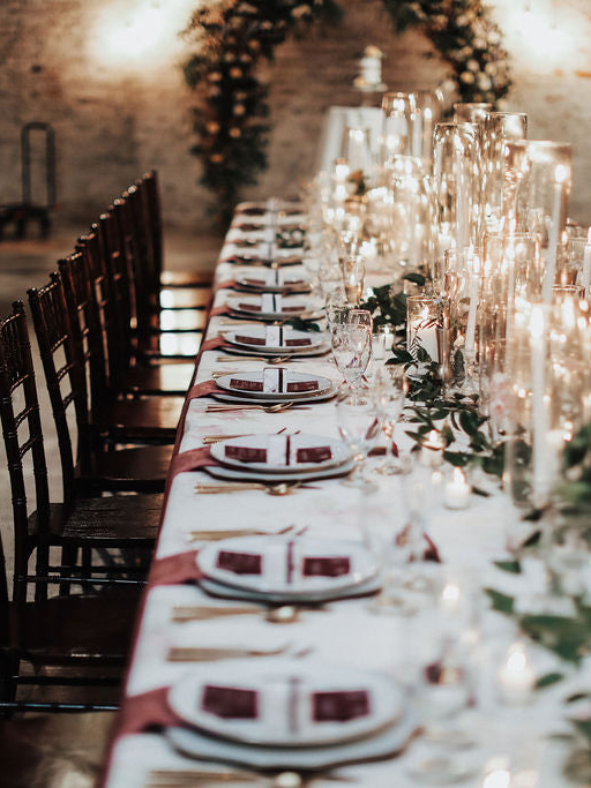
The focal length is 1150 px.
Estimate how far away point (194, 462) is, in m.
2.201
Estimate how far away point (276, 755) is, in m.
1.231
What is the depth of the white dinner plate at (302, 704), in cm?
130.2
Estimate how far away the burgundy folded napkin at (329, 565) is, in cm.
166.6
